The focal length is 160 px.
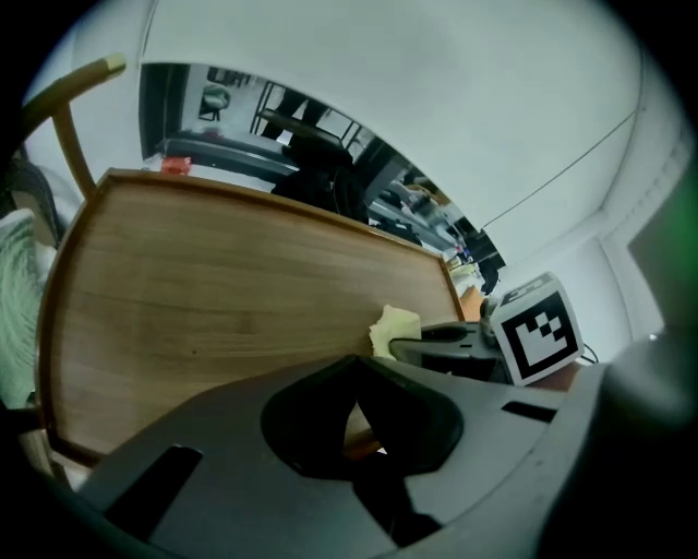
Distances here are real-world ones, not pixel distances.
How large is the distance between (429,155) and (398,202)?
637 mm

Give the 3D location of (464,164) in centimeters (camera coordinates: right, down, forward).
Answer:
(45.2, -46.5, 51.8)

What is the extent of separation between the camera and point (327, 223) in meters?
0.23

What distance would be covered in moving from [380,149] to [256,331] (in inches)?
31.09

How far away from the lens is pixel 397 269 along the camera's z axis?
0.939 ft

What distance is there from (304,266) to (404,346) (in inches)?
5.83

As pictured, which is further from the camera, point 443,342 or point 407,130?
point 407,130

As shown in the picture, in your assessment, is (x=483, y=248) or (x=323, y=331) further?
(x=483, y=248)

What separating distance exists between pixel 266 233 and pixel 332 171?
20.07 inches

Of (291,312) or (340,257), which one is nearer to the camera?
(291,312)

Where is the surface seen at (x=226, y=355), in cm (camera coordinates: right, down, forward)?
(-10.5, 6.4, 11.0)

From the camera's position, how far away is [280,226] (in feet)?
0.60

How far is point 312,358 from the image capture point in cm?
15.1

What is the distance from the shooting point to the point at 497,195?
0.68m

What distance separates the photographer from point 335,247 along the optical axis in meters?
0.22

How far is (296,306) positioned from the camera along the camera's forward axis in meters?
0.16

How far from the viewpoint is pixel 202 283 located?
4.60 inches

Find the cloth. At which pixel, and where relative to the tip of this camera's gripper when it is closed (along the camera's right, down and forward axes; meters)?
(395, 331), offset (0.046, 0.015, 0.092)
